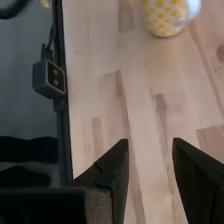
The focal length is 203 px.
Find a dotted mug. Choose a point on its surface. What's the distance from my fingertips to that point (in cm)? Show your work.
Where the fingertips would meet: at (153, 147), depth ≈ 10.9 cm
Dotted mug: at (170, 15), depth ≈ 27.9 cm
Forward = object depth - fingertip depth = 27.9 - 10.9 = 17.0 cm
Right of the fingertips ≈ 4.0 cm
Down from the fingertips ≈ -15.3 cm
Total distance = sqrt(forward^2 + right^2 + down^2) = sqrt(17.0^2 + 4.0^2 + (-15.3)^2) = 23.2 cm
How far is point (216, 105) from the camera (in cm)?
27.7
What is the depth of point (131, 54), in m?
0.331
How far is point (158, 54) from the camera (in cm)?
32.0
